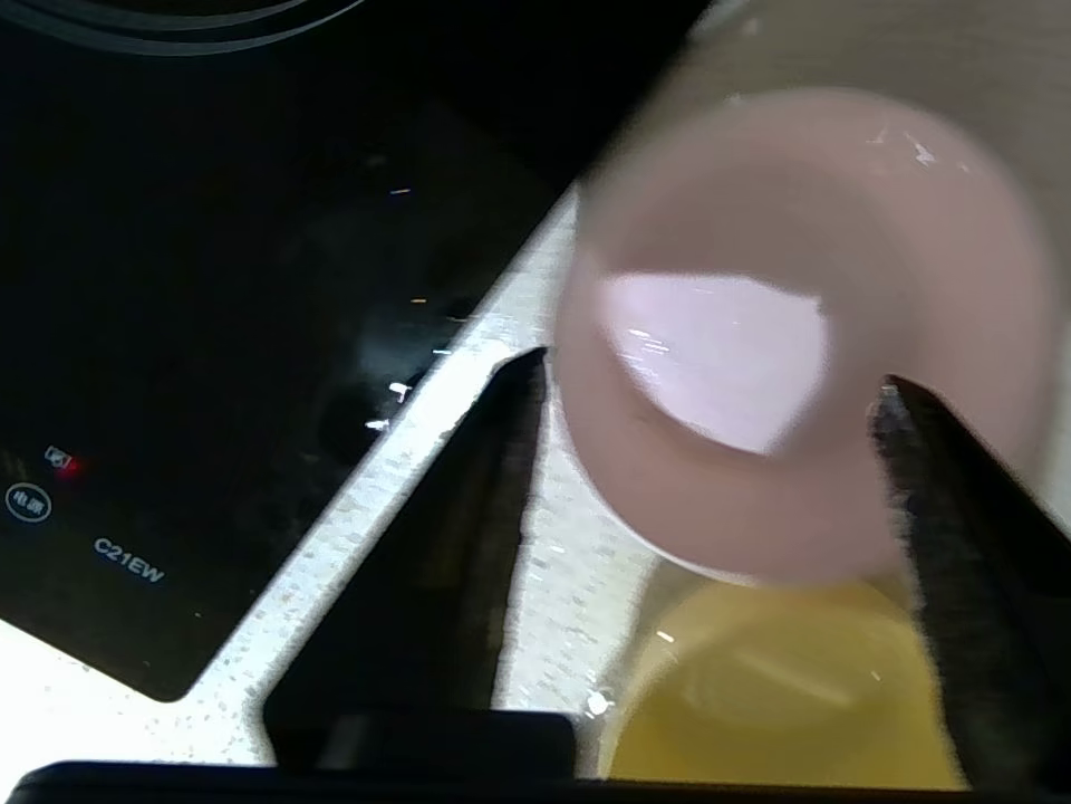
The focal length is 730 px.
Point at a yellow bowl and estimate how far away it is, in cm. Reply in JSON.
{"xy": [778, 692], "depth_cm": 26.0}
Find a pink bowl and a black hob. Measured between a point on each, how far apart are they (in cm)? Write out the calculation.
Pink bowl: at (810, 334), depth ≈ 21.9 cm
Black hob: at (152, 334), depth ≈ 20.3 cm
Offset in the image plane ≈ 19.0 cm
Depth offset = 21.9 - 20.3 = 1.6 cm
Straight-line distance = √(offset in the image plane² + depth offset²) = √(19.0² + 1.6²) = 19.1 cm
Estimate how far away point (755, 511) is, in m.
0.226
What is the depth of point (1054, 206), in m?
0.214
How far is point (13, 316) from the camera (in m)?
0.199
